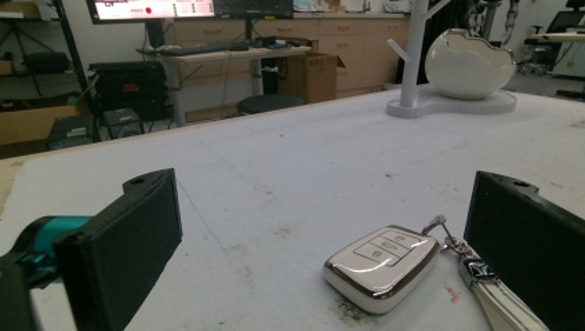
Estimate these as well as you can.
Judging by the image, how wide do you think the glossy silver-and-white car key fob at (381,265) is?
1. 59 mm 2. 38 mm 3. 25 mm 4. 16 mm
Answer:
2.
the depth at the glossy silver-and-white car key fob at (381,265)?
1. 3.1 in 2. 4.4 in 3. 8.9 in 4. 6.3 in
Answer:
4.
